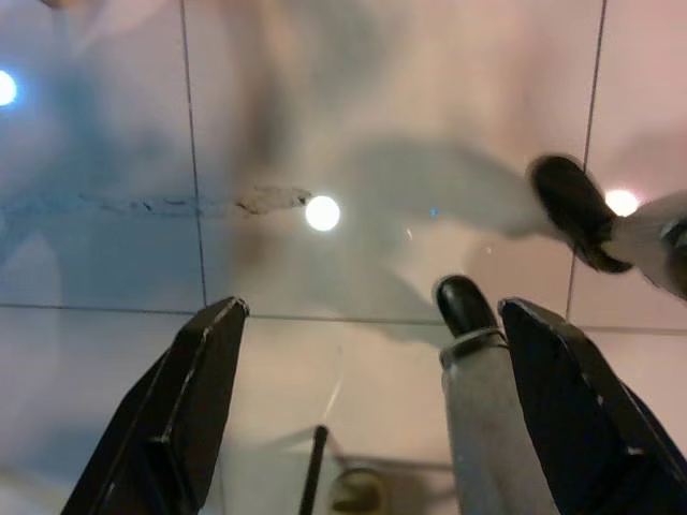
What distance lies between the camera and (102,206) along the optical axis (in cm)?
72.9

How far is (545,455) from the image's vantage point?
9.0 cm

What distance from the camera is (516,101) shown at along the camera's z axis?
58.3 centimetres

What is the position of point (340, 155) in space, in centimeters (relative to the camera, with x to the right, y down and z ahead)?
(-0.8, -14.7, 63.6)

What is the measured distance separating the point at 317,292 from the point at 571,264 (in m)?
0.374

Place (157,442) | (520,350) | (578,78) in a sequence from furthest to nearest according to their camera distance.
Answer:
(578,78) → (520,350) → (157,442)

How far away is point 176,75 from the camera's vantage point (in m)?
0.658

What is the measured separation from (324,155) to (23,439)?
803mm

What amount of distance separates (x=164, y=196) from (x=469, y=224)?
1.557 ft

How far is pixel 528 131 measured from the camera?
590 millimetres

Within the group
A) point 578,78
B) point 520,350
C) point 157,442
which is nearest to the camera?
point 157,442

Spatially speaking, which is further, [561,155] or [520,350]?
[561,155]

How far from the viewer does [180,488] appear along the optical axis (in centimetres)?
7.4

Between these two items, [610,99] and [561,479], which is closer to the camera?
[561,479]

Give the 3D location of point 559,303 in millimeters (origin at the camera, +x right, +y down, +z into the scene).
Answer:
(312, 69, 634)

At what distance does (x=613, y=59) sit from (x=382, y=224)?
14.53 inches

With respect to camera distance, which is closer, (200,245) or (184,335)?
(184,335)

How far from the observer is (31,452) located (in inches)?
33.07

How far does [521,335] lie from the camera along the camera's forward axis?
10.3cm

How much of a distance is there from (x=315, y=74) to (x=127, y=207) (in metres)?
0.375

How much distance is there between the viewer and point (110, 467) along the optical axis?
64mm

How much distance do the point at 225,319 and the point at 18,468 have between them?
1.043m

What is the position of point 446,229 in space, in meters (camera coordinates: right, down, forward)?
(0.143, -0.039, 0.628)
